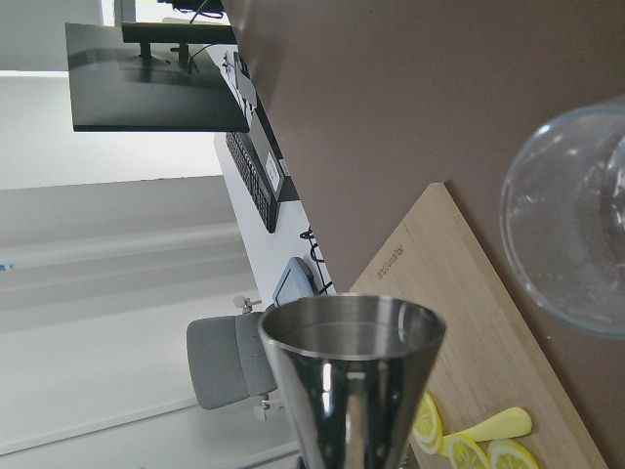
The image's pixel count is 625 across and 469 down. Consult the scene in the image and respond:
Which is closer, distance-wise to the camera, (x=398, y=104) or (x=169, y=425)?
(x=398, y=104)

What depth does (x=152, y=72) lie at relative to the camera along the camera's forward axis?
3.209 feet

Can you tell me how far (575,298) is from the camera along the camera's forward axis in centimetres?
13.6

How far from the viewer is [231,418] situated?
2417mm

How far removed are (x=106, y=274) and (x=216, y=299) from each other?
65.0 centimetres

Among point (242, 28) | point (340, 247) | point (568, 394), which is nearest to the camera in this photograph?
point (568, 394)

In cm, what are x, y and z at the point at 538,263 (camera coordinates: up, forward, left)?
(-0.8, 14.5, -7.2)

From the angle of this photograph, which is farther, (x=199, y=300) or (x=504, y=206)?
(x=199, y=300)

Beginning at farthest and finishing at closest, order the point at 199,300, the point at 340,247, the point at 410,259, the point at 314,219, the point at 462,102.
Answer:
1. the point at 199,300
2. the point at 314,219
3. the point at 340,247
4. the point at 410,259
5. the point at 462,102

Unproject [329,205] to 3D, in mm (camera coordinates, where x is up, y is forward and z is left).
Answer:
(48, 699, -25)

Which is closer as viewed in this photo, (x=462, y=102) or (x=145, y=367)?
(x=462, y=102)

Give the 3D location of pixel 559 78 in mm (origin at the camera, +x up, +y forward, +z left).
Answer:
(117, 333, -181)

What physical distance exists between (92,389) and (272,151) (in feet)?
6.276

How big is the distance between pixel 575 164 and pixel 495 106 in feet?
0.914

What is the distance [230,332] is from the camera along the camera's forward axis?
231.9cm

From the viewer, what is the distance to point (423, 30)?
45.8 centimetres

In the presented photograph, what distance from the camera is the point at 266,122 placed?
3.443ft

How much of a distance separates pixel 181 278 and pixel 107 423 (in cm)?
89.3

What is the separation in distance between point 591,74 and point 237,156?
1181 millimetres

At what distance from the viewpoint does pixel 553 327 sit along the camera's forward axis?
365mm

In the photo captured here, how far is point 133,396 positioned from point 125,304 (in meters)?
0.530

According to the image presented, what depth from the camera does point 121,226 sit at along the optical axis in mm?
2409

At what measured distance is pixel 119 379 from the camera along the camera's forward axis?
2364 mm
